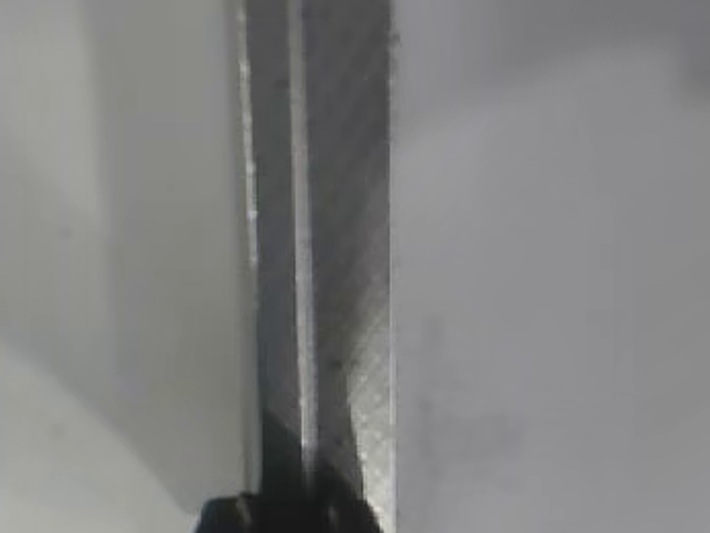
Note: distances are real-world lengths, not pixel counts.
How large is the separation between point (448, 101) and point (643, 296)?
3.9 cm

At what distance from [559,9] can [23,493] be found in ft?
0.316

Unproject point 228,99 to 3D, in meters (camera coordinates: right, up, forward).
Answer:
(-0.016, 0.022, 0.130)

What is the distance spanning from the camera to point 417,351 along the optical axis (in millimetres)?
138

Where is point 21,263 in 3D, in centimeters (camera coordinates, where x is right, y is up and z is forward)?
(-4.4, 0.0, 13.0)

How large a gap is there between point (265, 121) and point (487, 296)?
0.039m

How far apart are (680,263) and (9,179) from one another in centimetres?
8.9

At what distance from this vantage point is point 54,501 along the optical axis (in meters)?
0.140

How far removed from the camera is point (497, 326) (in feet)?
0.461

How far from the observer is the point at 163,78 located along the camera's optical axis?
12.6 cm

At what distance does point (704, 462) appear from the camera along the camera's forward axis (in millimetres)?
149

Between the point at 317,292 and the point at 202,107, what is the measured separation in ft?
0.092

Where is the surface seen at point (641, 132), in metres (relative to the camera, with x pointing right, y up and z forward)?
(0.036, 0.017, 0.135)

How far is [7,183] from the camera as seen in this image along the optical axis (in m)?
0.127

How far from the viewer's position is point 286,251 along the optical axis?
0.132m

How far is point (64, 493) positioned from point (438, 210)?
66 millimetres

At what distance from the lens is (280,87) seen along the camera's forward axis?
12.7cm

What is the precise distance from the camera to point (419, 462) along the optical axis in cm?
14.1
